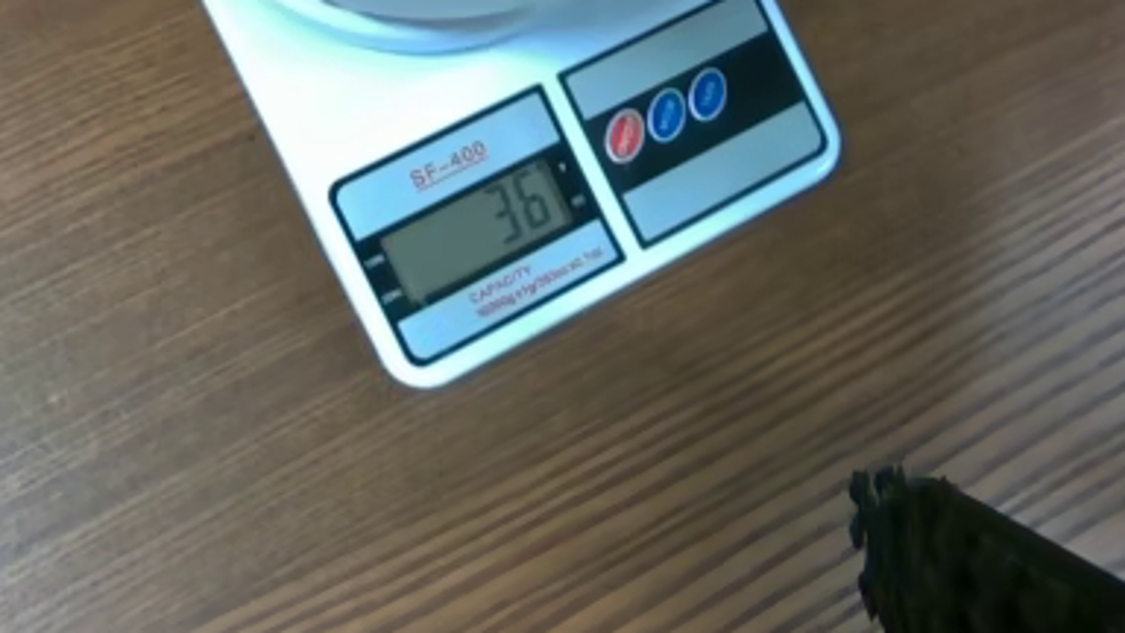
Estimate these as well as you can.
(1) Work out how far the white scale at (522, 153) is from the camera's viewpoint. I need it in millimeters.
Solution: 266 millimetres
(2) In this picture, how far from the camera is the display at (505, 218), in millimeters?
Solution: 264 millimetres
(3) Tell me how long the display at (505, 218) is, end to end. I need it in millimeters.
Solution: 51 millimetres
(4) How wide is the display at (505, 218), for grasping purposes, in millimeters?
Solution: 20 millimetres
